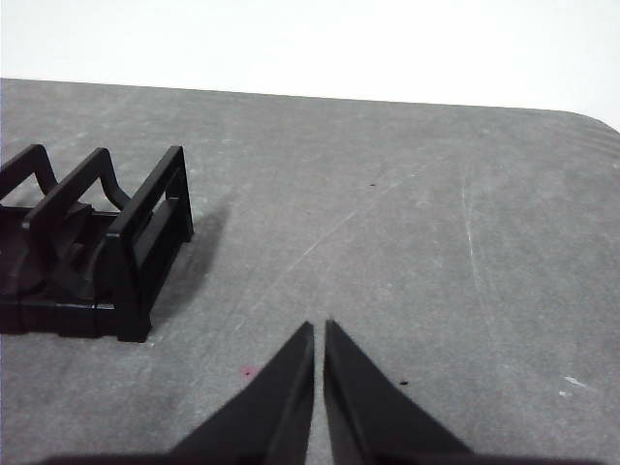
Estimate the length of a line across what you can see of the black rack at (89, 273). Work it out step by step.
True span ~ 12.9 cm
Edge pixels: (95, 336), (96, 149)
Span in the image = sqrt((96 - 95)**2 + (336 - 149)**2) = 187 px
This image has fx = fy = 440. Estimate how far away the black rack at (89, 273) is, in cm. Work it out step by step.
Depth = focal length * true span / span in the image = 440 * 12.9 / 187 = 30.4 cm
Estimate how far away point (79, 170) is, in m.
0.283
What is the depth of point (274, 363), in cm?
9.5
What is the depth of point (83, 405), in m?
0.230
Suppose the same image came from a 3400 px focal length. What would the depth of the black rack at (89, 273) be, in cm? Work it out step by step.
Depth = focal length * true span / span in the image = 3400 * 12.9 / 187 = 234.5 cm
